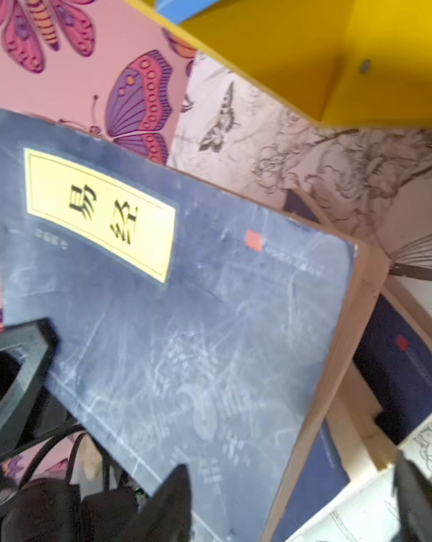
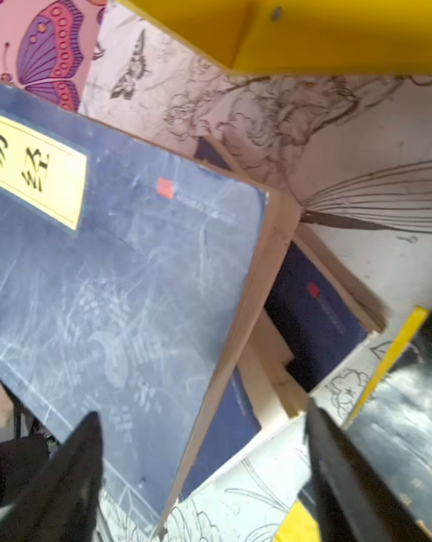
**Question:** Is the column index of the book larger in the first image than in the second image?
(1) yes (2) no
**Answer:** 1

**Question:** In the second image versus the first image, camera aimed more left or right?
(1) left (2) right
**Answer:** 2

